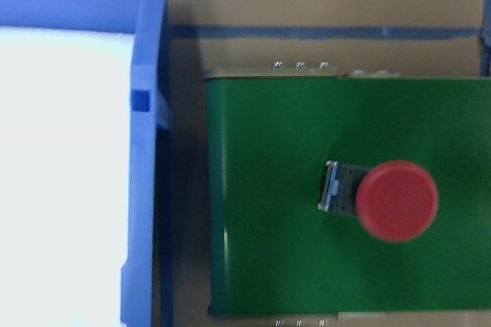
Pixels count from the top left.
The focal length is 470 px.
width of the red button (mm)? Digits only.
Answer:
42
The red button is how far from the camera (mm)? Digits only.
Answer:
255
